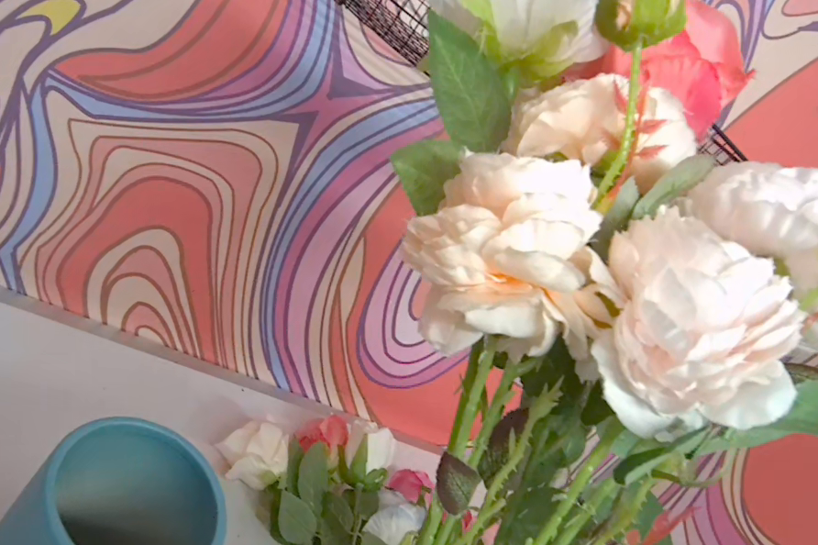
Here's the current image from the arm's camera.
Prompt: Splitting the picture with one vertical line so the teal ceramic cylinder at pixel [97, 486] and the white flower at pixel [690, 357] land on different sides, which side gets the white flower at pixel [690, 357]: right or left?
(A) left (B) right
Response: B

Prompt: A point further along the ray from the teal ceramic cylinder at pixel [97, 486] past the white flower at pixel [690, 357] lies on which side of the white flower at pixel [690, 357], right or left?
(A) right (B) left
Response: A

